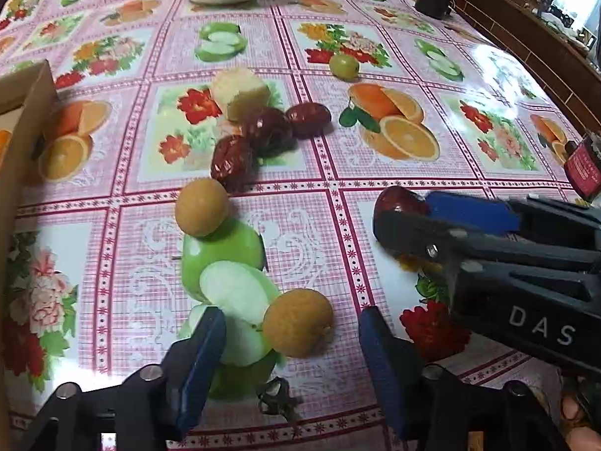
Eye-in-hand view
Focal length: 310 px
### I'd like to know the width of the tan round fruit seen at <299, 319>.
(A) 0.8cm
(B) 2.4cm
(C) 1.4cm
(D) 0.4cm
(B)

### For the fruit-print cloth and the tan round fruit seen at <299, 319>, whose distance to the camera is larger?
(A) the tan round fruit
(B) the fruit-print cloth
(B)

